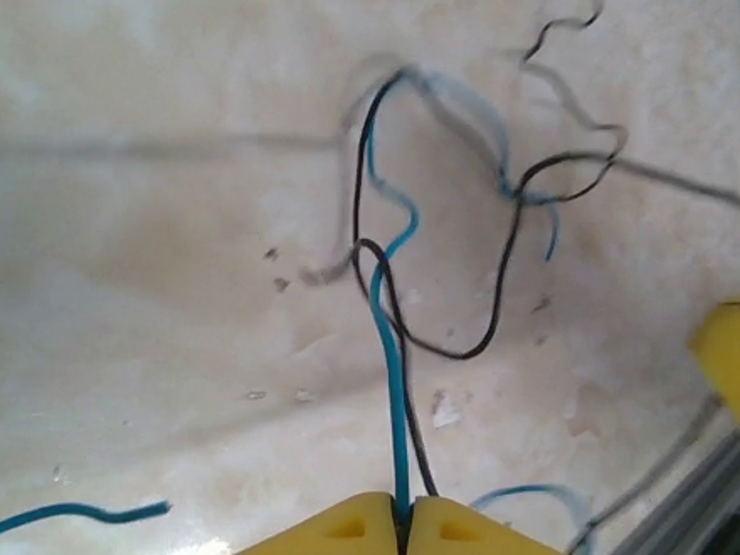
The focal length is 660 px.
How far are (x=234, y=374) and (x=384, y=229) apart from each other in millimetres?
71

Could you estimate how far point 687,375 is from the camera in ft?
1.316

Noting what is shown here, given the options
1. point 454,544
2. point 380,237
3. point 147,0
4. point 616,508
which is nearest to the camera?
point 454,544

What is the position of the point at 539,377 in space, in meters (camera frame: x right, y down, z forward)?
(0.071, 0.042, 0.274)

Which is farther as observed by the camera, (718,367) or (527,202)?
(527,202)

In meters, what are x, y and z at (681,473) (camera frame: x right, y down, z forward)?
(0.188, 0.118, 0.387)

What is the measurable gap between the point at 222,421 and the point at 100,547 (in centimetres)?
3.9

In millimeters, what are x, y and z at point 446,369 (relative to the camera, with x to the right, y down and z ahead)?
(27, 32, 230)

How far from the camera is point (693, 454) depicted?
40.3 centimetres

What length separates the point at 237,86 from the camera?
175 mm

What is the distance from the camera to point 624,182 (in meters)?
0.349

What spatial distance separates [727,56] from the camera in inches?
19.80

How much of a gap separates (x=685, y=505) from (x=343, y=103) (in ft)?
1.092

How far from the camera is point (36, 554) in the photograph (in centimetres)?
13.3

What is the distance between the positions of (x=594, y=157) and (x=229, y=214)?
0.217 metres

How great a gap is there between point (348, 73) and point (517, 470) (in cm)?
16.2

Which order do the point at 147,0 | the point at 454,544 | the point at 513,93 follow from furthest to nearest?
the point at 513,93, the point at 147,0, the point at 454,544

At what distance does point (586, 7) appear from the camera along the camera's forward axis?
328mm

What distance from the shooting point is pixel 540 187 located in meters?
0.285

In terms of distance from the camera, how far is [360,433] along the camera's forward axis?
199mm

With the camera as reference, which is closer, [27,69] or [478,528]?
[478,528]

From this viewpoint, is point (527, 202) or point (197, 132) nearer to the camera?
point (197, 132)

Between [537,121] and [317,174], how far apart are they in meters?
0.133
